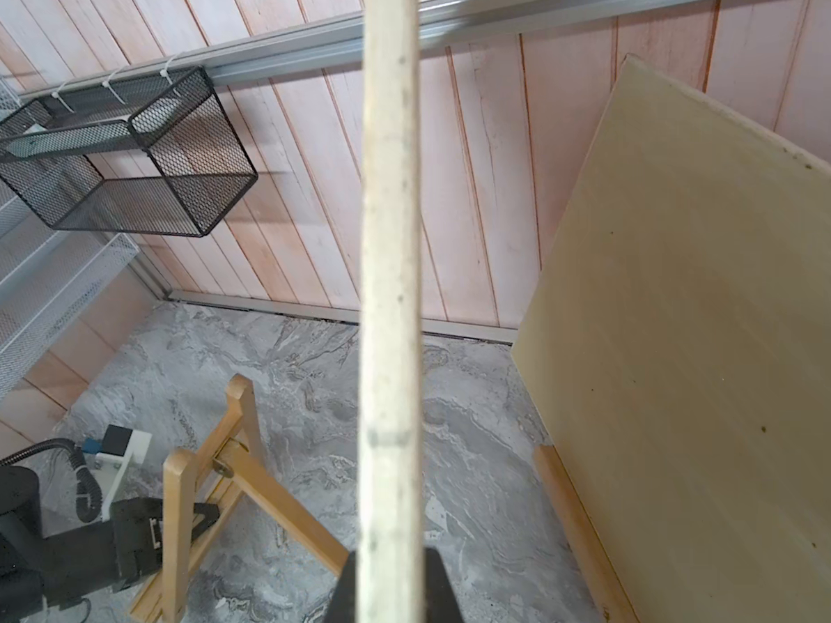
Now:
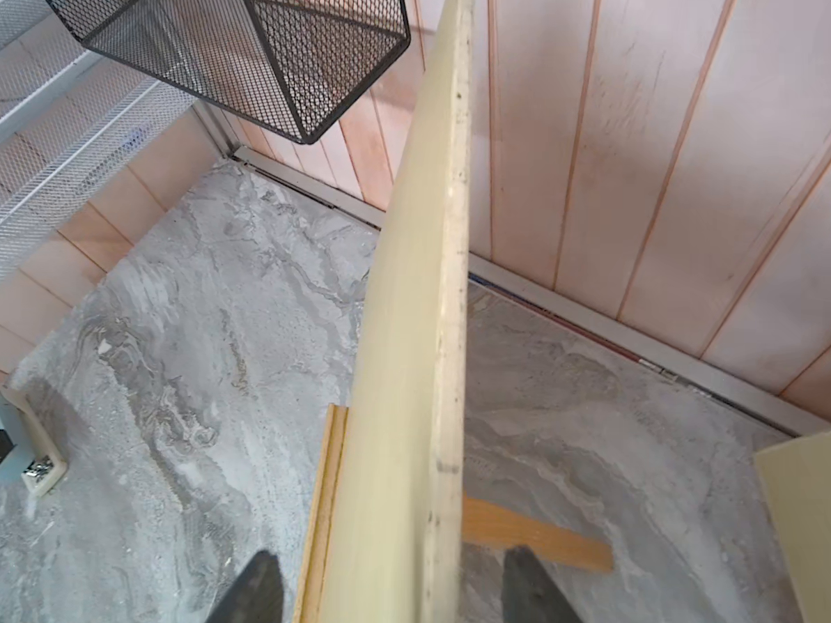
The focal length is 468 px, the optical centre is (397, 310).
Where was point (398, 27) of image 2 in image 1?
[251, 172]
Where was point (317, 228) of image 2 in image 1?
[237, 324]
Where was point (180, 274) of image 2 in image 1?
[133, 387]
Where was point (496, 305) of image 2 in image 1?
hidden
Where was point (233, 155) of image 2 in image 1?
[167, 297]
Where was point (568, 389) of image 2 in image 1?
hidden
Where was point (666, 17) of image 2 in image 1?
hidden
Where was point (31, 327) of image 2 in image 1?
hidden
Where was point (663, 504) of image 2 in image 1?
[483, 412]
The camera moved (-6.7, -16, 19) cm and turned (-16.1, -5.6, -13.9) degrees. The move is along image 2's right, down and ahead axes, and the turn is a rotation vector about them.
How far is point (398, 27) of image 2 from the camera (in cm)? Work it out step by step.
Match in image 1: (251, 172)
Lens distortion: small, but non-square pixels can throw off triangulation
Depth by eye ≈ 35.1 cm
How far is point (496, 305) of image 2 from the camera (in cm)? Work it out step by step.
Match in image 1: hidden, so can't triangulate
Depth by eye ≈ 49.5 cm
